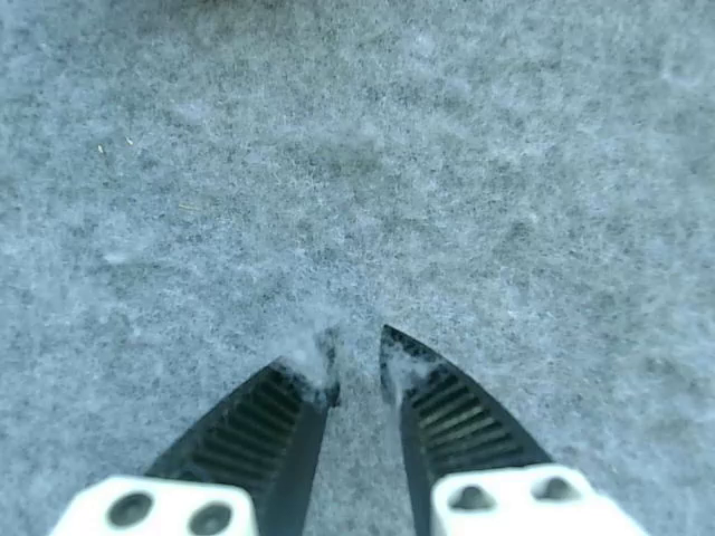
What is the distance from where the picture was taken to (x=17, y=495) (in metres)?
0.136

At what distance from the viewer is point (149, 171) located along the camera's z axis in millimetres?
141

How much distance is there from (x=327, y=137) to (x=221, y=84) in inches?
1.33

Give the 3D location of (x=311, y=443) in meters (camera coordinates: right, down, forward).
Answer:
(-0.009, 0.037, 0.104)

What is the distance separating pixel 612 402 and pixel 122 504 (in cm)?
11.4

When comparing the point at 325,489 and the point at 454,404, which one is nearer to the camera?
the point at 454,404

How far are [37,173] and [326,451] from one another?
112 millimetres

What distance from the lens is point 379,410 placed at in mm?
132

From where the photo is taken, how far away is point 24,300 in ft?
0.460

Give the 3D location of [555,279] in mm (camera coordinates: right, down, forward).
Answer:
(52, 3, 132)

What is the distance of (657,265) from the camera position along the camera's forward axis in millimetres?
131

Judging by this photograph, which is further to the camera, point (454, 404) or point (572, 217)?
point (572, 217)

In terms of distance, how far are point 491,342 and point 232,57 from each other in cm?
10.5

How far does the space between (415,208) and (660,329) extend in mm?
70

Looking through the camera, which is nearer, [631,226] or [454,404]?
[454,404]

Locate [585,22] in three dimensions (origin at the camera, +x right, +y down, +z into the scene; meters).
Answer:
(0.062, -0.066, 0.137)

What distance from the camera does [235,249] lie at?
0.452 feet

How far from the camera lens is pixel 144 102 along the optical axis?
142mm

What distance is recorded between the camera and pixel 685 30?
0.135 m

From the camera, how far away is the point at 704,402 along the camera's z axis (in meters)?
0.127

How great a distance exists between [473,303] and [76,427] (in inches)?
4.39
